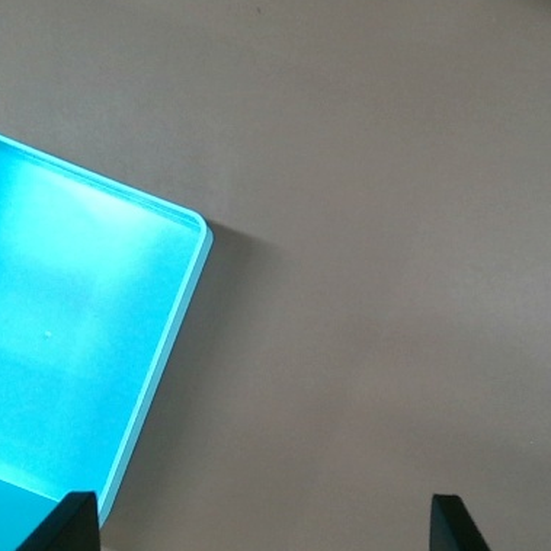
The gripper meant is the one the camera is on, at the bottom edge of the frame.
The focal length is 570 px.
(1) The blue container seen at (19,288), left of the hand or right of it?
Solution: left
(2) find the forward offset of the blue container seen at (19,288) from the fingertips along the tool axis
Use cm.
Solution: 36.2
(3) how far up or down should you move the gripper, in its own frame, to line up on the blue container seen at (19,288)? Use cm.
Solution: 5.3 up
